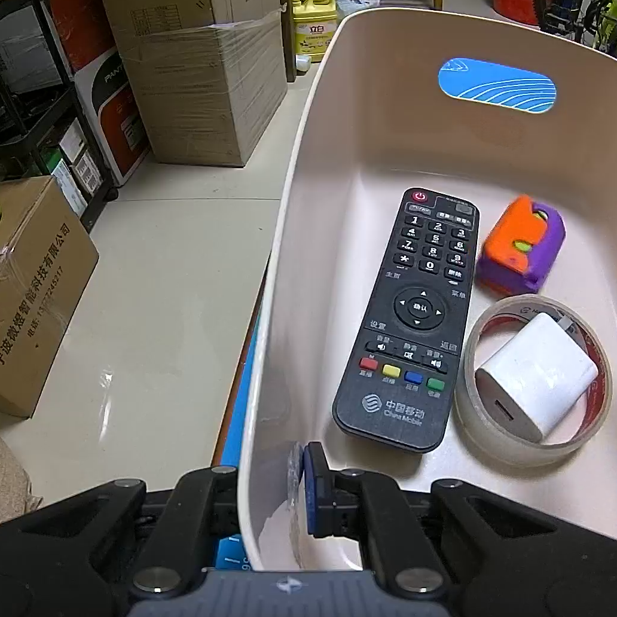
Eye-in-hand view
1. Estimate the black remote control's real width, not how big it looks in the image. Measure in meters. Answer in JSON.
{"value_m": 0.048}
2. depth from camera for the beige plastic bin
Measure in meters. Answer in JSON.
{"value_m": 0.266}
